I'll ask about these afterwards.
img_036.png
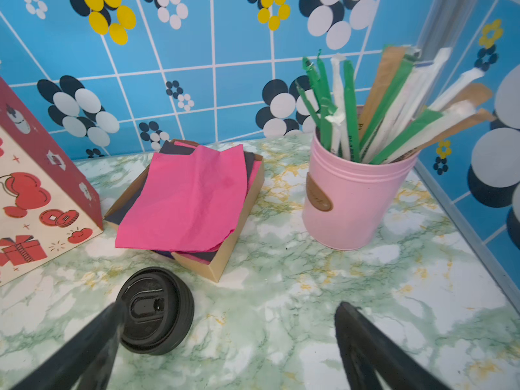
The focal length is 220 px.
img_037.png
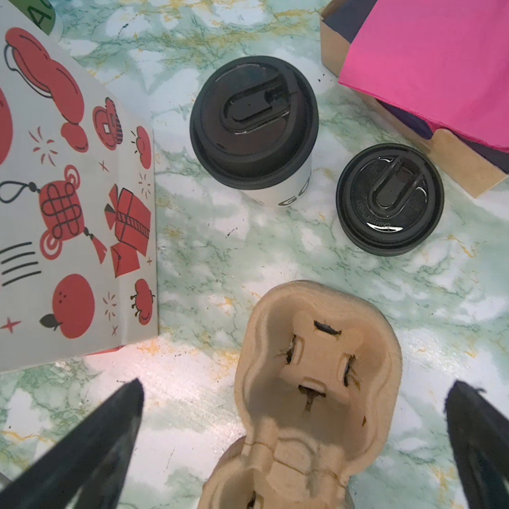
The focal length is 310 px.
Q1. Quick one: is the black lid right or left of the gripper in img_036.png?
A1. Left.

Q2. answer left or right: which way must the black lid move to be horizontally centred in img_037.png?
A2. Left.

